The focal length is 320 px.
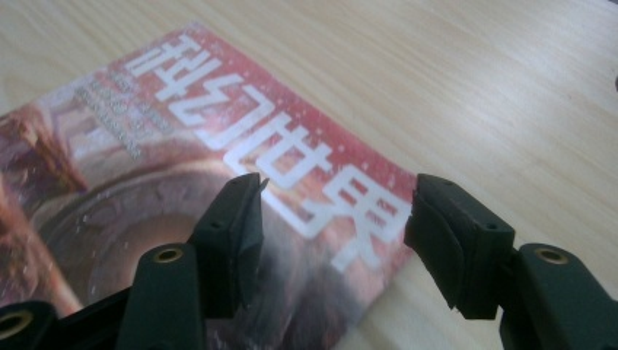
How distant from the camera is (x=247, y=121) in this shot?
0.513ft

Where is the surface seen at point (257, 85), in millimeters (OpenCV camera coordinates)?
(-27, -48, 169)

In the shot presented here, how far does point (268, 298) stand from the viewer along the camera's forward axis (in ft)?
0.381

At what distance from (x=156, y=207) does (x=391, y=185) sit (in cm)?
10.0

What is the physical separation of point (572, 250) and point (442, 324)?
71 millimetres

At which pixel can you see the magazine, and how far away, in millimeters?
[146, 168], 142 millimeters

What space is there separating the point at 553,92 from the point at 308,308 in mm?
188

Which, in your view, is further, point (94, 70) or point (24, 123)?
point (94, 70)

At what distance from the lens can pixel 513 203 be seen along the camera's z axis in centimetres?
14.8

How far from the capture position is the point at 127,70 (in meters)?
0.173

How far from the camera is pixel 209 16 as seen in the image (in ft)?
0.695

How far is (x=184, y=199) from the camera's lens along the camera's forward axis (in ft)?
0.443

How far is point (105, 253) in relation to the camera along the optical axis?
0.123 metres

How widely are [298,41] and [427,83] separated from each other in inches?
3.33

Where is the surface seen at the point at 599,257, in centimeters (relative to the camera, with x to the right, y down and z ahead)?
(12.6, 3.6, 13.6)

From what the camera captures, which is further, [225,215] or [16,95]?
[16,95]

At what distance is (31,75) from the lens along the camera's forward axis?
0.589 feet
